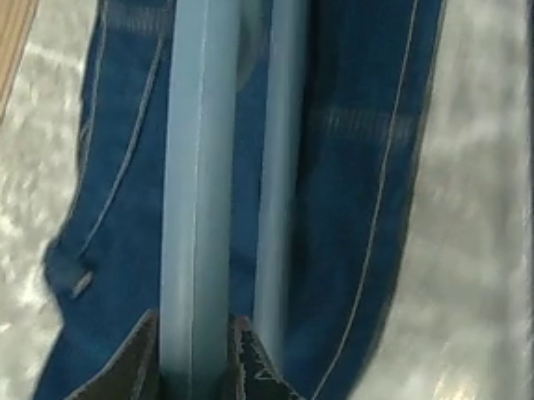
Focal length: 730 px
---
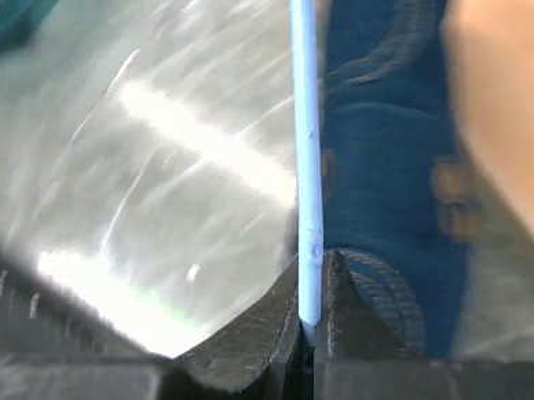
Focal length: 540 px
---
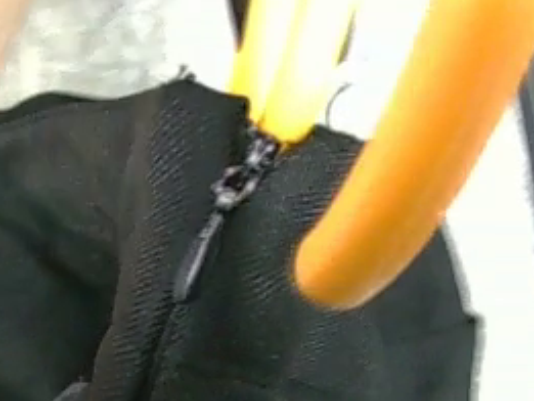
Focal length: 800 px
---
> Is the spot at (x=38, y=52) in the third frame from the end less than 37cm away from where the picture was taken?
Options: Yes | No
No
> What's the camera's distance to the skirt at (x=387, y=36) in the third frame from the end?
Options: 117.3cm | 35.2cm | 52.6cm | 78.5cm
35.2cm
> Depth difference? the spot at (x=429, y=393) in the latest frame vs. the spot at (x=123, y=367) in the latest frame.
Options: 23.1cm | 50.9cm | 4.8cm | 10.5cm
23.1cm
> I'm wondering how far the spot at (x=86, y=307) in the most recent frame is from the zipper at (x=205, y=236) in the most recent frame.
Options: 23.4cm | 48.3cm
23.4cm
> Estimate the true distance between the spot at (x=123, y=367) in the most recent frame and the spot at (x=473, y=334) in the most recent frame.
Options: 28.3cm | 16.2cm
28.3cm
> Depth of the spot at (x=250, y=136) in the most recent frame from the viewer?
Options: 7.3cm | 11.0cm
11.0cm
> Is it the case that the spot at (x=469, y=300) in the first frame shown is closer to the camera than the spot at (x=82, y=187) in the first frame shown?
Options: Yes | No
Yes
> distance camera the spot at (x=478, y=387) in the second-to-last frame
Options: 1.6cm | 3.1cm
3.1cm
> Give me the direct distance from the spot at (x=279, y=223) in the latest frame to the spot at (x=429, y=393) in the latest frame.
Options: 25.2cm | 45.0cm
25.2cm
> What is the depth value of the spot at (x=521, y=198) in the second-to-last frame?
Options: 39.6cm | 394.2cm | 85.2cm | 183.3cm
39.6cm
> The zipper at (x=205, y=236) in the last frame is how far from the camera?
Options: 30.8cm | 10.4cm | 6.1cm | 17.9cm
10.4cm
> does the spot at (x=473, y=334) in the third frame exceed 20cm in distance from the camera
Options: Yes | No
Yes
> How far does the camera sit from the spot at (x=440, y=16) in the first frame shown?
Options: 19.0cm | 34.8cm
34.8cm
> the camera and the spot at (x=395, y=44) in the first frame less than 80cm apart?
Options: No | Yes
Yes
